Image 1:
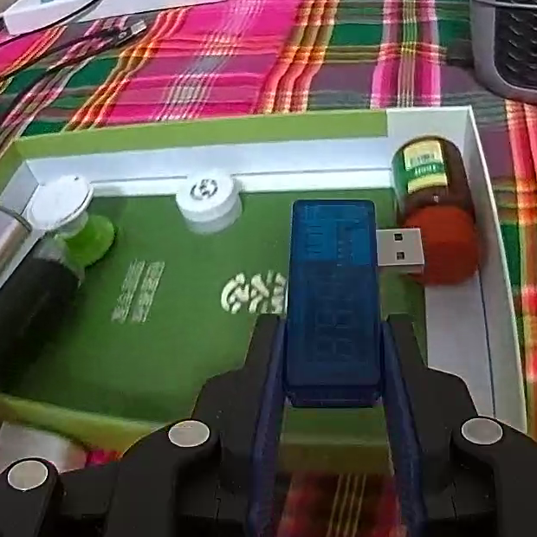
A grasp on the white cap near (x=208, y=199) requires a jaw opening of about 1.1 inches.
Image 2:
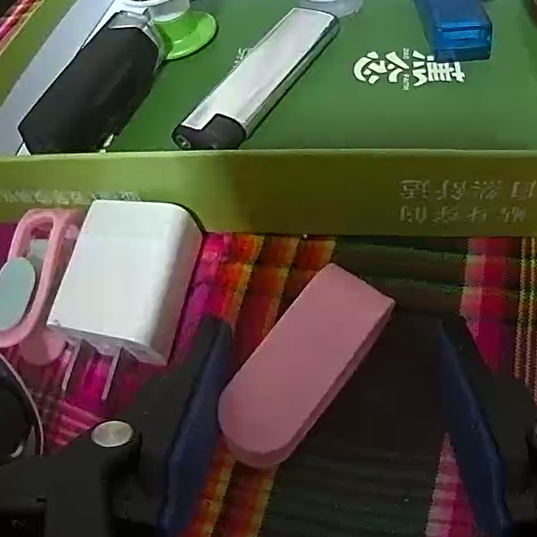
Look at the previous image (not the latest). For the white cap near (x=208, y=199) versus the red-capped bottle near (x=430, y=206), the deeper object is the white cap.
